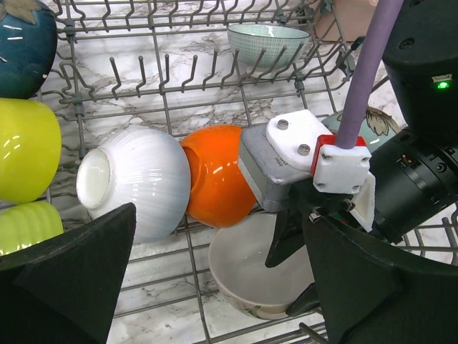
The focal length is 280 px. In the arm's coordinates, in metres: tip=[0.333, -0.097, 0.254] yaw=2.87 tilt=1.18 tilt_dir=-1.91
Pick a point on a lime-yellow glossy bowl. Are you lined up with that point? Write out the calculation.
Lime-yellow glossy bowl: pixel (31, 139)
Where the gripper would land if lowered straight down: (196, 241)
Gap right in the picture ≈ -0.162 m
Gap up in the picture ≈ 0.083 m
Picture right, in the arm's axes = (cos(yaw), sin(yaw)) = (cos(2.87), sin(2.87)) = (-0.963, 0.268)
Picture up, in the arm's axes = (-sin(yaw), cos(yaw)) = (-0.268, -0.963)
Move = gap right × picture right + gap up × picture up = -0.162 × (-0.963, 0.268) + 0.083 × (-0.268, -0.963) = (0.134, -0.123) m
Goal = tip + move = (0.333, -0.097) + (0.134, -0.123) = (0.467, -0.220) m
Distance to move = √(0.134² + (-0.123)²) = 0.182 m
Lined up (within 0.02 m)? 0.182 ≥ 0.02, so no
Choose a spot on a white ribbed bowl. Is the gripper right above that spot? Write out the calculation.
White ribbed bowl: pixel (139, 168)
Where the gripper would land if lowered straight down: (196, 241)
Gap right in the picture ≈ -0.058 m
Gap up in the picture ≈ 0.052 m
Picture right, in the arm's axes = (cos(yaw), sin(yaw)) = (cos(2.87), sin(2.87)) = (-0.963, 0.268)
Picture up, in the arm's axes = (-sin(yaw), cos(yaw)) = (-0.268, -0.963)
Move = gap right × picture right + gap up × picture up = -0.058 × (-0.963, 0.268) + 0.052 × (-0.268, -0.963) = (0.042, -0.066) m
Goal = tip + move = (0.333, -0.097) + (0.042, -0.066) = (0.375, -0.163) m
Distance to move = √(0.042² + (-0.066)²) = 0.078 m
Lined up (within 0.02 m)? 0.078 ≥ 0.02, so no
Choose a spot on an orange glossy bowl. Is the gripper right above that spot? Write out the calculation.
Orange glossy bowl: pixel (222, 200)
Where the gripper would land if lowered straight down: (196, 241)
Gap right in the picture ≈ 0.019 m
Gap up in the picture ≈ 0.033 m
Picture right, in the arm's axes = (cos(yaw), sin(yaw)) = (cos(2.87), sin(2.87)) = (-0.963, 0.268)
Picture up, in the arm's axes = (-sin(yaw), cos(yaw)) = (-0.268, -0.963)
Move = gap right × picture right + gap up × picture up = 0.019 × (-0.963, 0.268) + 0.033 × (-0.268, -0.963) = (-0.027, -0.027) m
Goal = tip + move = (0.333, -0.097) + (-0.027, -0.027) = (0.306, -0.124) m
Distance to move = √((-0.027)² + (-0.027)²) = 0.038 m
Lined up (within 0.02 m)? 0.038 ≥ 0.02, so no
